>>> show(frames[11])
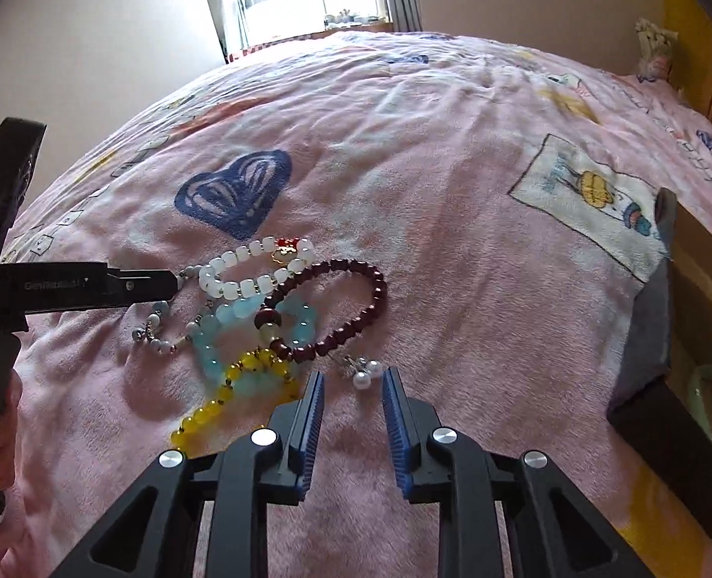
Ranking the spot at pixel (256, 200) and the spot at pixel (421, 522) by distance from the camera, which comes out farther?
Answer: I'd go with the spot at pixel (256, 200).
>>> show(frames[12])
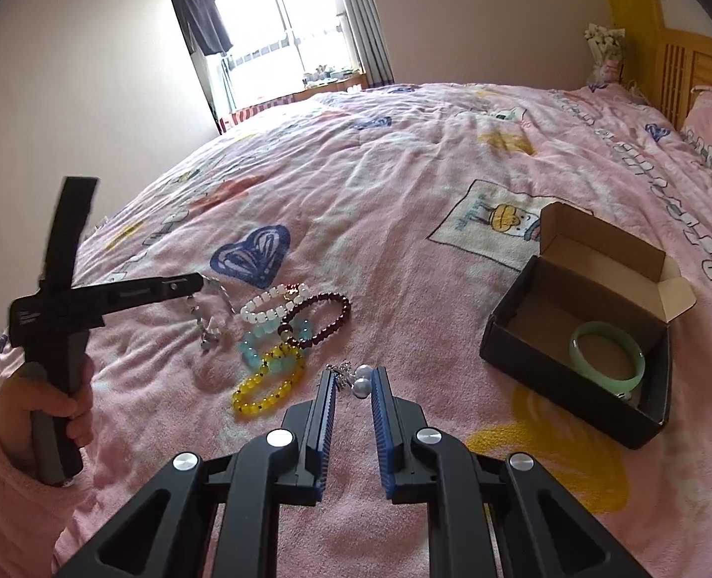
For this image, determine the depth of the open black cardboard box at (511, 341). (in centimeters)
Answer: Close to 17.6 cm.
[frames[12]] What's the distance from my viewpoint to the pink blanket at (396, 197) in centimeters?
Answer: I'd say 39.9 cm.
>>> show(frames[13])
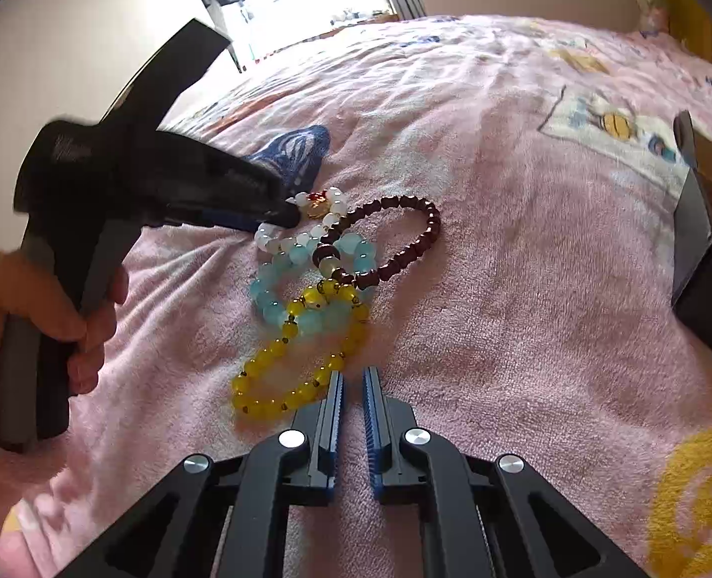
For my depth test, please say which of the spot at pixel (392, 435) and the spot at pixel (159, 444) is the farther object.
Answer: The spot at pixel (159, 444).
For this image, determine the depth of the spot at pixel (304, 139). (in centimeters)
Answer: Its depth is about 26.3 cm.
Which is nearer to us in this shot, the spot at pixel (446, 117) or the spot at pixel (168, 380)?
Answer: The spot at pixel (168, 380) sits closer.
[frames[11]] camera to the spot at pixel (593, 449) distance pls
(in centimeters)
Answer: 8.8 cm or so.
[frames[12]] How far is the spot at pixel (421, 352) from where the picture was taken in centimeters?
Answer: I'd estimate 23.2 cm.
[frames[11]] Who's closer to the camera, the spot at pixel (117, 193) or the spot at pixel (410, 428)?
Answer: The spot at pixel (410, 428) is closer to the camera.
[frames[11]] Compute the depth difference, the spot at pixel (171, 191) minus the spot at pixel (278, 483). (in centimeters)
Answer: Around 19.9 cm deeper.
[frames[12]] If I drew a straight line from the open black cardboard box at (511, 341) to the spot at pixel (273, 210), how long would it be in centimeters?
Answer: Roughly 38.9 cm.
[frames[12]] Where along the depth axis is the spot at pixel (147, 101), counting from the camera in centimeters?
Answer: It's about 136.2 cm away.
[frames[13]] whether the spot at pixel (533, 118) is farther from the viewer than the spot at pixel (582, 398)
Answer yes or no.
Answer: yes
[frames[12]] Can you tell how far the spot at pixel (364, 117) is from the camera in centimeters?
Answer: 81.6 cm, roughly.
